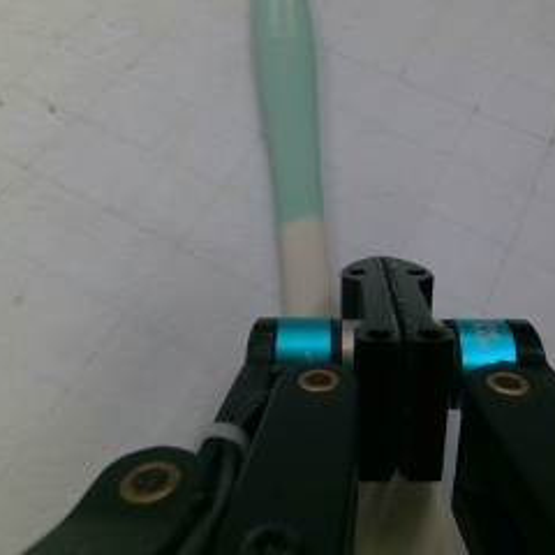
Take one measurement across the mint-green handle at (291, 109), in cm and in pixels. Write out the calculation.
Real size ≈ 1.6 cm
Edges: (261, 113), (316, 107)
Size in pixels = √((316 - 261)² + (113 - 107)²) = 55 px
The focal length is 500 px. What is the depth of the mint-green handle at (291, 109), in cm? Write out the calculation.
Depth = focal length · real size / size in pixels = 500 · 1.6 / 55 = 14.5 cm
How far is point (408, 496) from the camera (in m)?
0.086
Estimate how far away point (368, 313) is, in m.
0.081
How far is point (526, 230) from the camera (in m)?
0.132
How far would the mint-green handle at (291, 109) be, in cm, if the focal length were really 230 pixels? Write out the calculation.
Depth = focal length · real size / size in pixels = 230 · 1.6 / 55 = 6.7 cm
